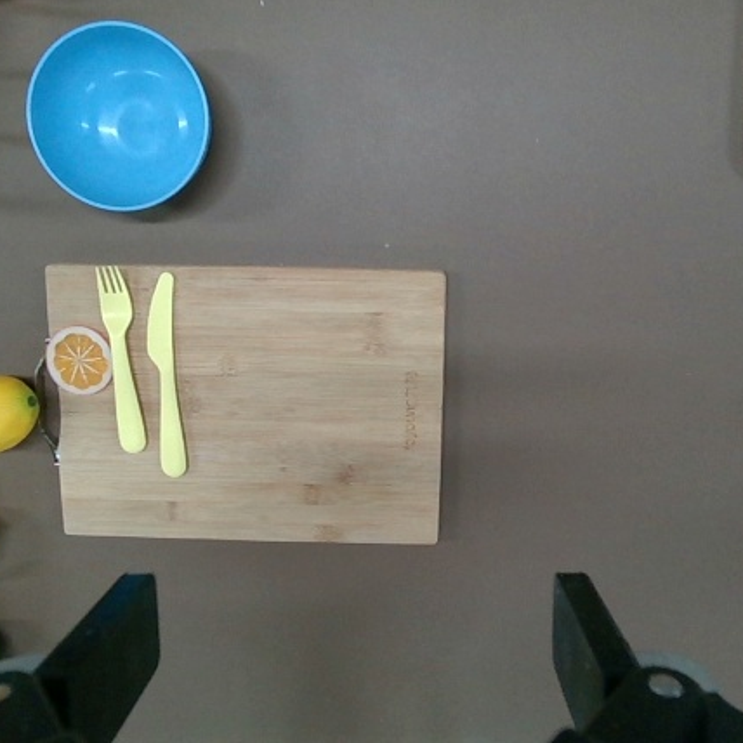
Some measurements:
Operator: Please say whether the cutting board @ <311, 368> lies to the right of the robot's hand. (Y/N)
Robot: N
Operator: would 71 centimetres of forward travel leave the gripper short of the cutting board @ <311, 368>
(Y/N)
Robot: N
